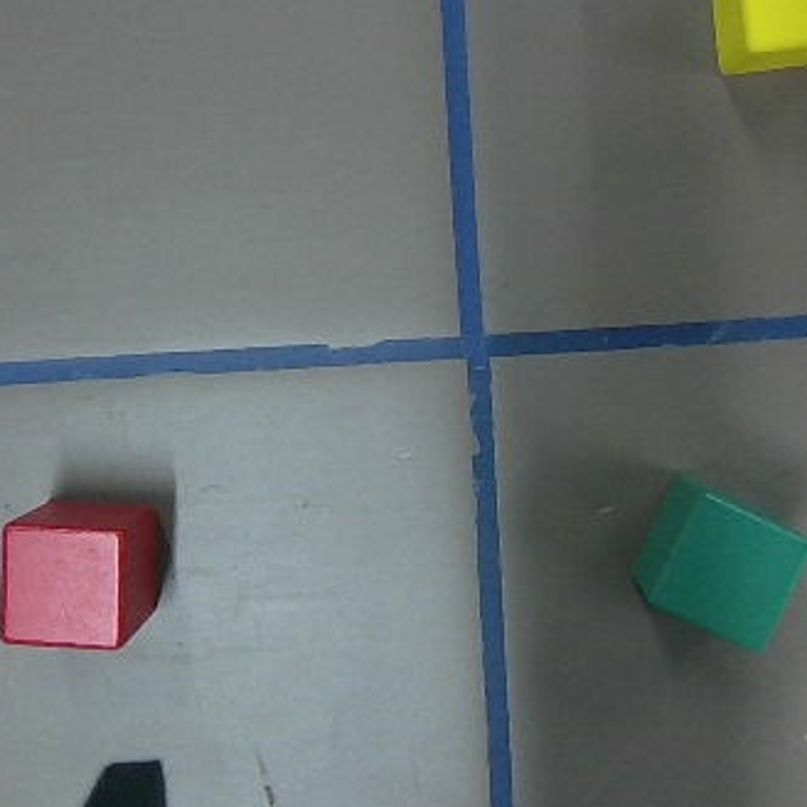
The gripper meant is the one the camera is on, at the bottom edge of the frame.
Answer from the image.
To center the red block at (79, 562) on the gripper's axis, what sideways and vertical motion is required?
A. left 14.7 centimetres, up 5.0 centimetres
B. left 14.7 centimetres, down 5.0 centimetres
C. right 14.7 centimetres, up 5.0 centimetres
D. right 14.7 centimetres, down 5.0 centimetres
B
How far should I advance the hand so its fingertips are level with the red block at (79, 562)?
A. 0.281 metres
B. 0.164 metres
A
